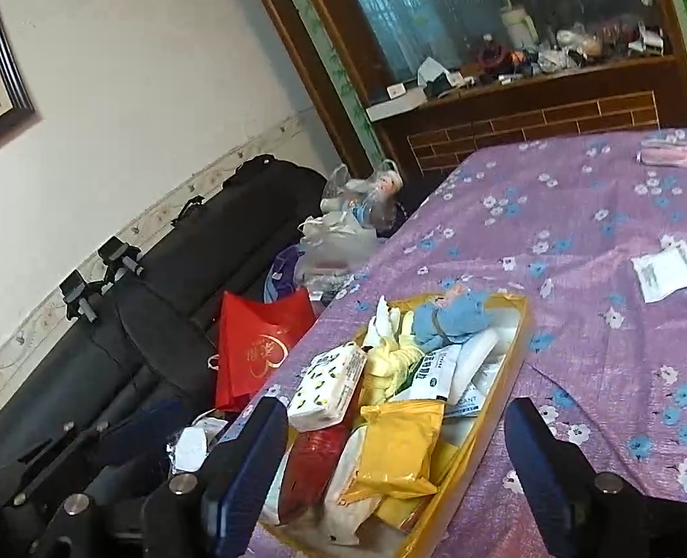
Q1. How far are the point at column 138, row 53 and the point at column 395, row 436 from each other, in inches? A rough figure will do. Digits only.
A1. 69

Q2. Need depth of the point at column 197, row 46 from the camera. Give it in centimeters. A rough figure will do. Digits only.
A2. 150

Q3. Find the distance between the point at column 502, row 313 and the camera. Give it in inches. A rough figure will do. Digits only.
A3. 15

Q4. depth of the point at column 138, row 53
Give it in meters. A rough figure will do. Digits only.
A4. 1.32

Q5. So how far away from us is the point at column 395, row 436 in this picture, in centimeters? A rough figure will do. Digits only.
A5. 26

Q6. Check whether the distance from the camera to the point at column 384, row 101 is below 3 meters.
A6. yep

